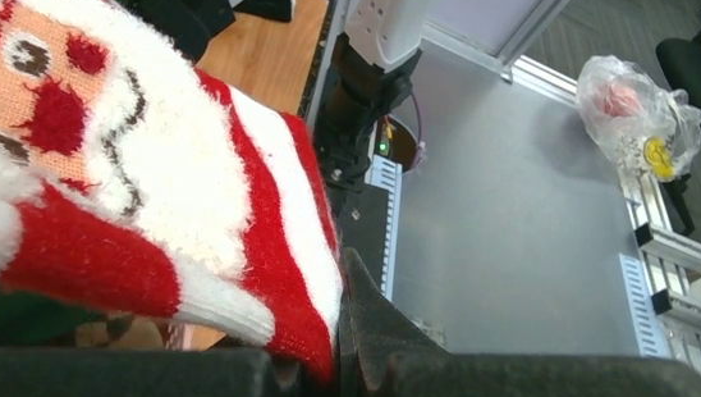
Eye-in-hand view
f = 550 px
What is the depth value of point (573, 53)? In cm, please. 298.9 centimetres
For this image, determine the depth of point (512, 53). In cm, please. 90.1 centimetres
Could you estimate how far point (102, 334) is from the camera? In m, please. 0.400 metres
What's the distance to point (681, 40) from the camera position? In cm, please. 223.5 centimetres
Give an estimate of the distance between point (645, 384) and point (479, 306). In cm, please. 60.2 centimetres
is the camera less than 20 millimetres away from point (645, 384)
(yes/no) No
